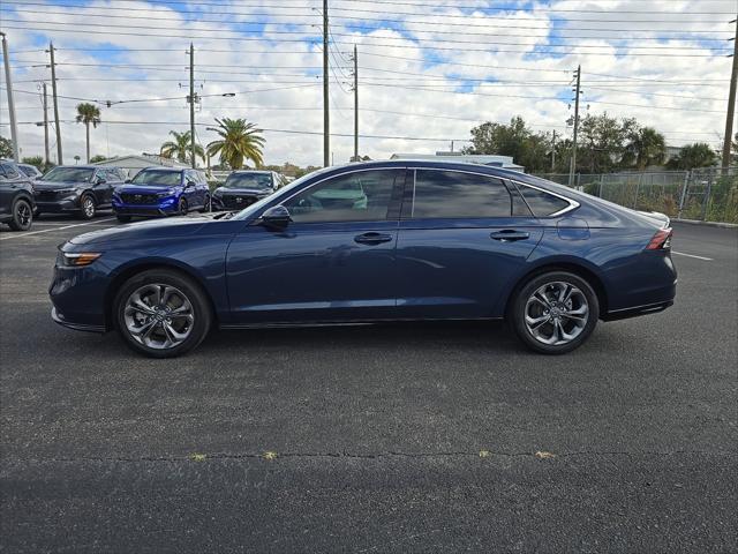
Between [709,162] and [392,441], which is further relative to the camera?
[709,162]

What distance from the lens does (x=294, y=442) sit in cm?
302

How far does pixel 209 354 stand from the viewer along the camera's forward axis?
4.44 m

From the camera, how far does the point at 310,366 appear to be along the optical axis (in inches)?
164

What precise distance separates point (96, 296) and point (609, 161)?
61499 millimetres

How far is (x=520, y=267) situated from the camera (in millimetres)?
4340

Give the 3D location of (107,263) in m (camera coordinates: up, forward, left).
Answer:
(0.10, 4.19, 2.02)

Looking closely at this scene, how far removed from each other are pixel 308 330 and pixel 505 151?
63.3 meters

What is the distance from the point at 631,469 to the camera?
2.77 meters

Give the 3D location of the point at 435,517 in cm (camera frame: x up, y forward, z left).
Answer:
(-106, 238, -29)

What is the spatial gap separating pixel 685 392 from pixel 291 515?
9.34 feet

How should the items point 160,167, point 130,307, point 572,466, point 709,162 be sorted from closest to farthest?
point 572,466 < point 130,307 < point 160,167 < point 709,162

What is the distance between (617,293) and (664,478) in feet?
6.66

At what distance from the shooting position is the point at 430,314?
4.41 metres

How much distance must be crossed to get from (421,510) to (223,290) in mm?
2461

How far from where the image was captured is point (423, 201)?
4422mm

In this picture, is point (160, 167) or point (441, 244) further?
point (160, 167)

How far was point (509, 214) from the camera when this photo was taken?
4.43 metres

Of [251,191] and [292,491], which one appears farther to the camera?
[251,191]

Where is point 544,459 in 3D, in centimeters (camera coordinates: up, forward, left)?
(-96, 286, -93)

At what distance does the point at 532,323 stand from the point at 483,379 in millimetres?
783

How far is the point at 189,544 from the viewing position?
2213 mm

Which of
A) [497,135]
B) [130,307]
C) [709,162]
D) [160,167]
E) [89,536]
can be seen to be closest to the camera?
[89,536]
